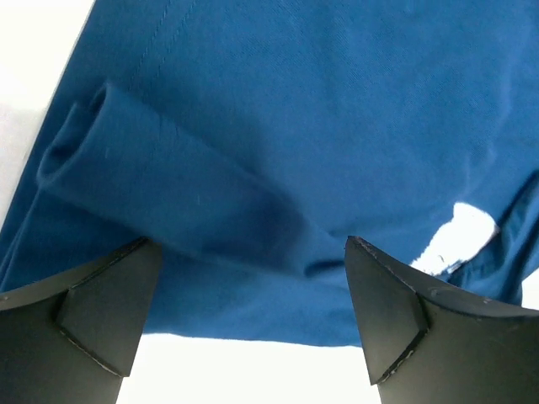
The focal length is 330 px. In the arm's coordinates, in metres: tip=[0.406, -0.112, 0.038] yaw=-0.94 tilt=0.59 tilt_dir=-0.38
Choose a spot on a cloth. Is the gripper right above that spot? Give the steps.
Cloth: at (246, 134)
Spot straight below the gripper: (238, 226)
Offset right in the image ≈ 0.009 m
Offset up in the image ≈ 0.043 m
Image right, in the arm's axes = (cos(yaw), sin(yaw)) = (cos(-0.94), sin(-0.94)) = (0.590, -0.808)
Image up, in the arm's axes = (-sin(yaw), cos(yaw)) = (0.808, 0.590)
Move = offset right · image right + offset up · image up = 0.009 · (0.590, -0.808) + 0.043 · (0.808, 0.590) = (0.040, 0.018) m
Target = tip + move = (0.406, -0.112) + (0.040, 0.018) = (0.446, -0.094) m
Distance to move = √(0.040² + 0.018²) = 0.044 m
Lined up (within 0.02 m)? 0.044 ≥ 0.02, so no
